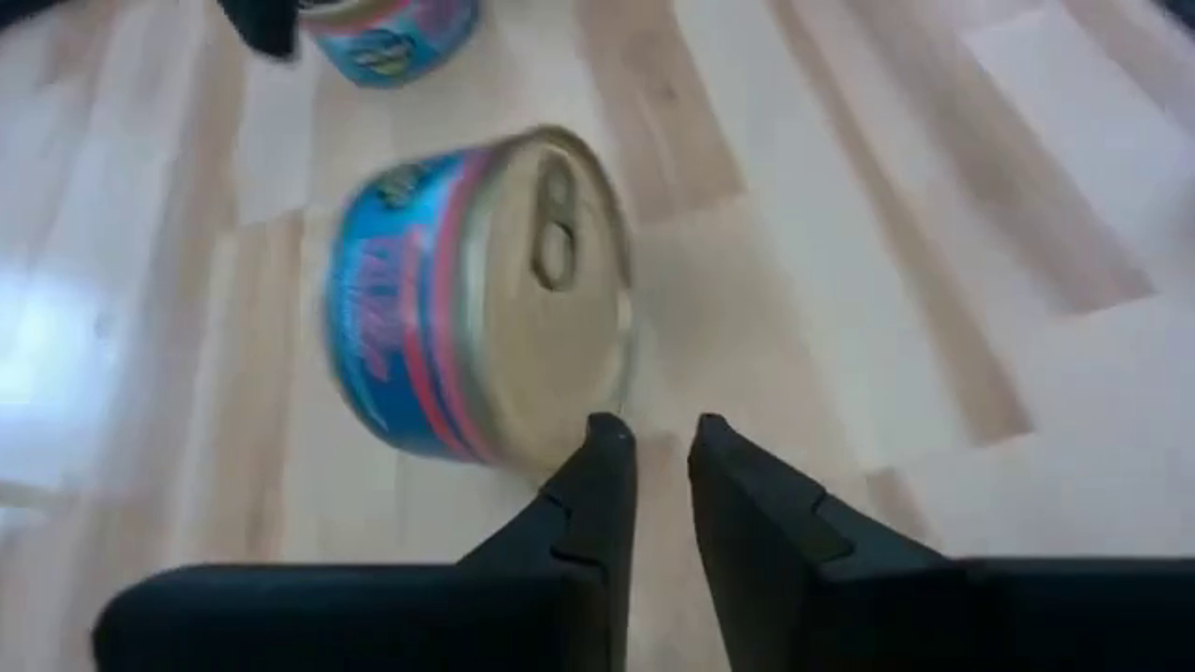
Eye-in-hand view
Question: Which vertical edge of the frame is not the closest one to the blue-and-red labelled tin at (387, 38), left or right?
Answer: right

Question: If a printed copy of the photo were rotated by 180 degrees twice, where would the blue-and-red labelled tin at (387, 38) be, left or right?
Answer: left

